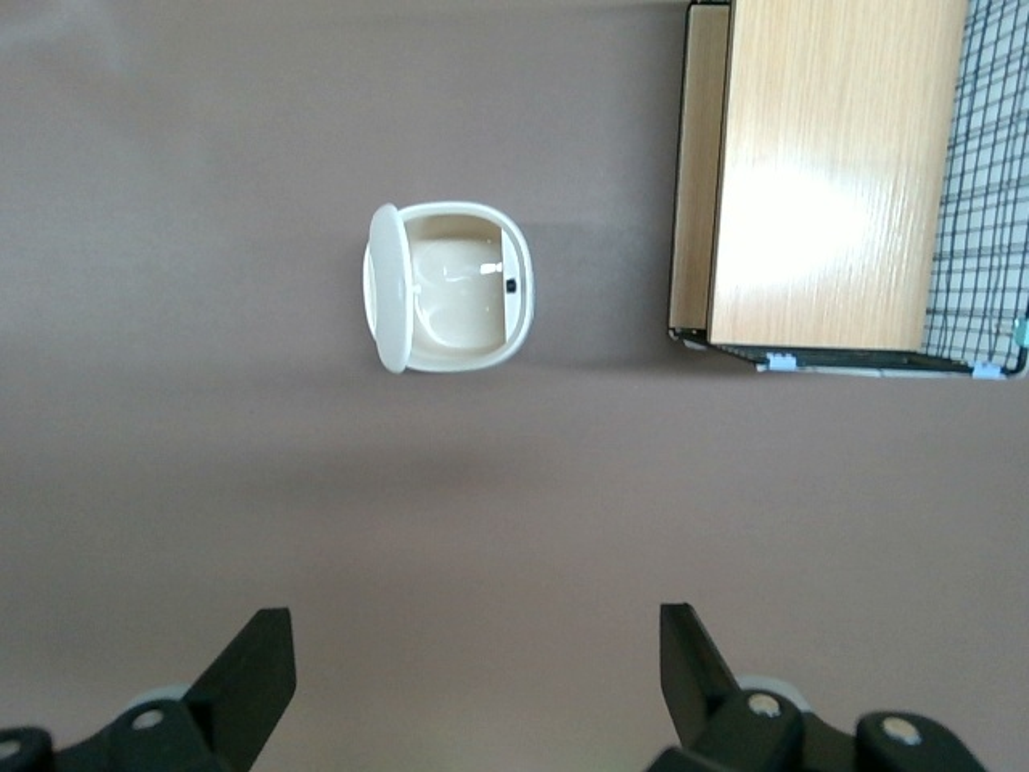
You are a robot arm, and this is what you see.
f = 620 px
What is the distance between the camera and the lid? Report lengths in millimeters. No need to be exact. Spell it out.
four hundred sixty-eight millimetres
What's the minimum gripper opening that fits around the trash can? Report lengths in millimeters. No need to be exact. Spell it out.
one hundred thirty-four millimetres
Depth to the trash can, please. Report lengths in millimeters. No need to be exact. Spell it out.
six hundred six millimetres
